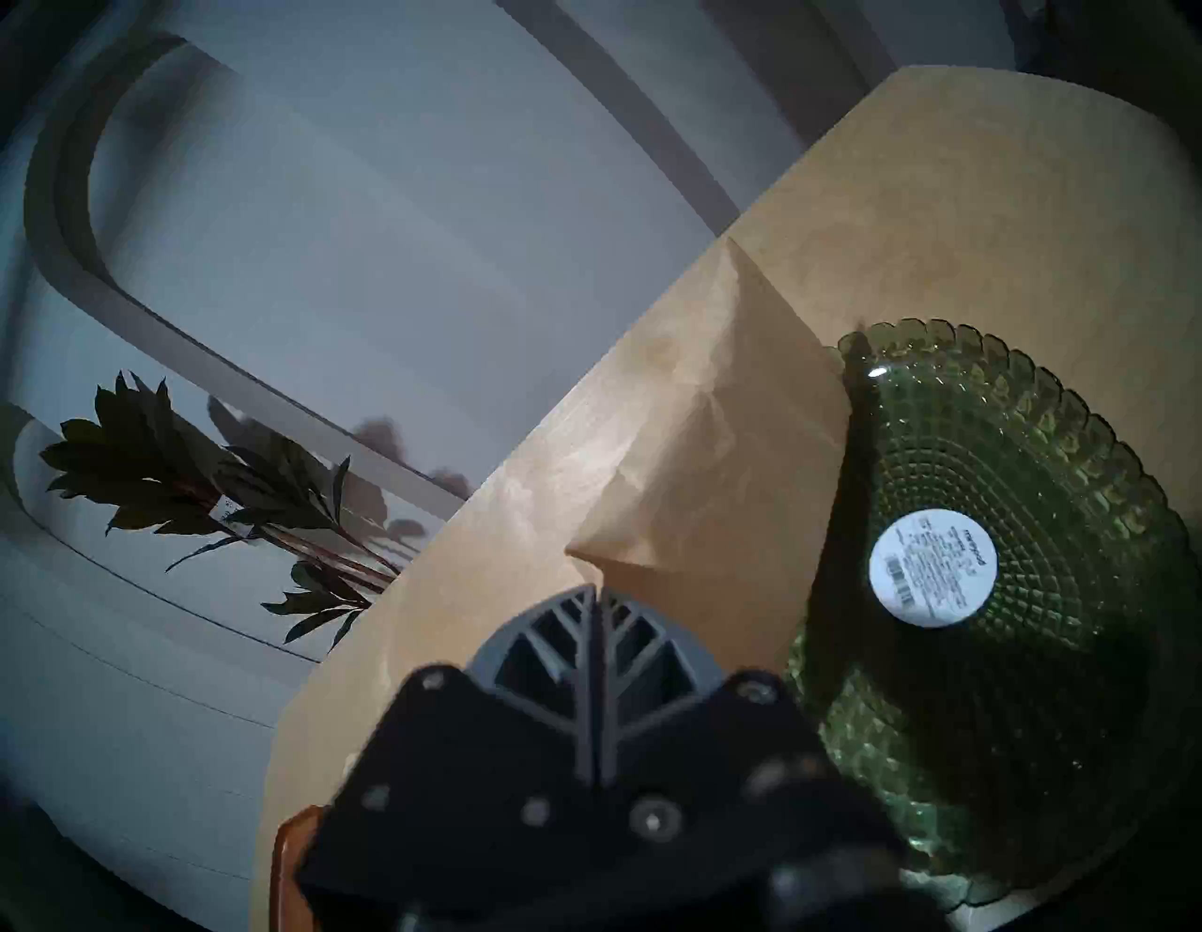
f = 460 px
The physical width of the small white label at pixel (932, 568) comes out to 45 mm.
